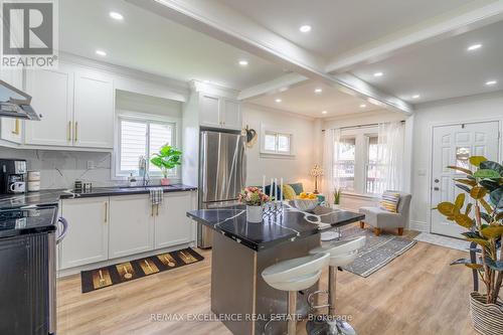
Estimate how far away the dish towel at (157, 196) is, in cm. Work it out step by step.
Edge pixels: (156, 187), (156, 205)
Real size ≈ 24.9 cm
Size in pixels = 205 - 187 = 18 px
Focal length ≈ 230 px
Depth = focal length * real size / size in pixels = 230 * 24.9 / 18 = 318.2 cm
